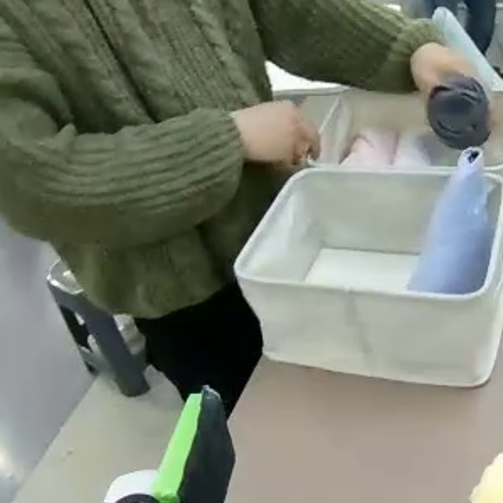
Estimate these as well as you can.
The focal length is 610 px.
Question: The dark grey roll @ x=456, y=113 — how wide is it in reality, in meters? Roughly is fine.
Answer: 0.09

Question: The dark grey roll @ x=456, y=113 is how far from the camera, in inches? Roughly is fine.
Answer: 33

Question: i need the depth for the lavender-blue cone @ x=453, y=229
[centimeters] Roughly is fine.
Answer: 66

